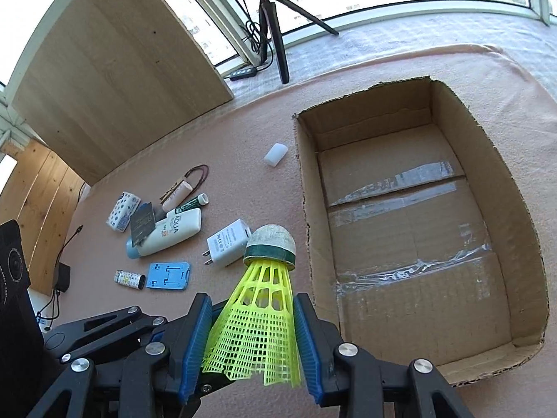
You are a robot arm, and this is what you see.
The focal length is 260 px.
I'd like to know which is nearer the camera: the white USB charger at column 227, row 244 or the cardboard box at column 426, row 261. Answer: cardboard box
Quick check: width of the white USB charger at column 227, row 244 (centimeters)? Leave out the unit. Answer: 3.7
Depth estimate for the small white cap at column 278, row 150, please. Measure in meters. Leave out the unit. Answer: 0.312
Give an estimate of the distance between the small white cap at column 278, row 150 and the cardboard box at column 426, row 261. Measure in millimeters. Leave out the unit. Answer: 216
